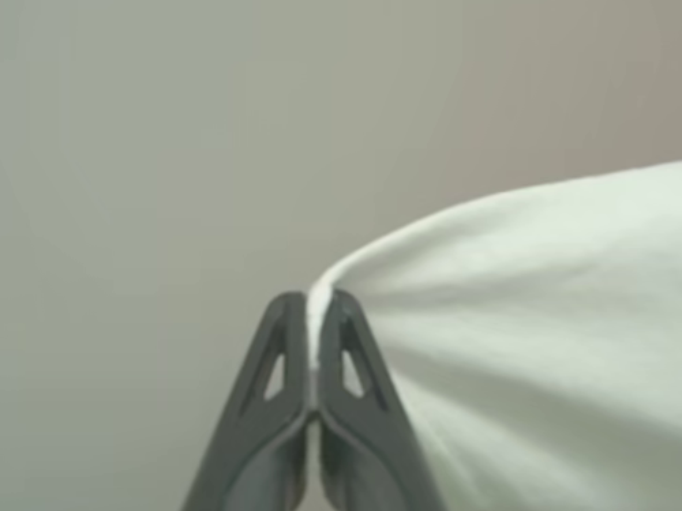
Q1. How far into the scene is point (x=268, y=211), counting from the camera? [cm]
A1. around 31.7 cm

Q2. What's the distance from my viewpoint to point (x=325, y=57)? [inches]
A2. around 11.4 in

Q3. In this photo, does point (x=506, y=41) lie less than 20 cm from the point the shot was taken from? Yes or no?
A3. no

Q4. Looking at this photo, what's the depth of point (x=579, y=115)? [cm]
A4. around 31.1 cm

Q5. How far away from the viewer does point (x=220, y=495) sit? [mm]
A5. around 68 mm

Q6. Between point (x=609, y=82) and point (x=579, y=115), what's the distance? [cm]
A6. around 1.8 cm

